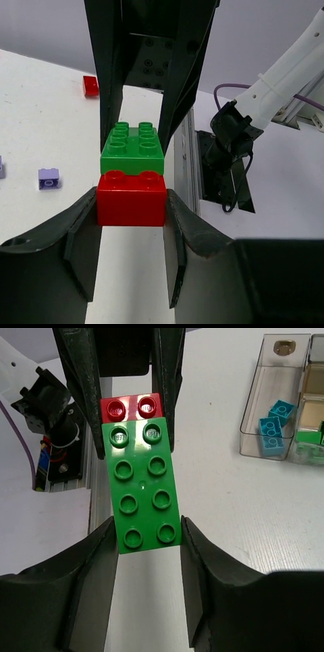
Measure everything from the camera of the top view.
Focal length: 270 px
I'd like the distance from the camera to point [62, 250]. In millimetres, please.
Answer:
The camera is 70 millimetres from point [62, 250].
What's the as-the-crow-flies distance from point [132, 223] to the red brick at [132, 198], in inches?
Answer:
My estimate is 0.6 inches.
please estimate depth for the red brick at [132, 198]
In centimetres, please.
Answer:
I'd estimate 11.9 centimetres.
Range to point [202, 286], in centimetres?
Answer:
The camera is 5.7 centimetres from point [202, 286].
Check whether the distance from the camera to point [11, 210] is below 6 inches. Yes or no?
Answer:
no
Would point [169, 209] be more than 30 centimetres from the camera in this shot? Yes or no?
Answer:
no
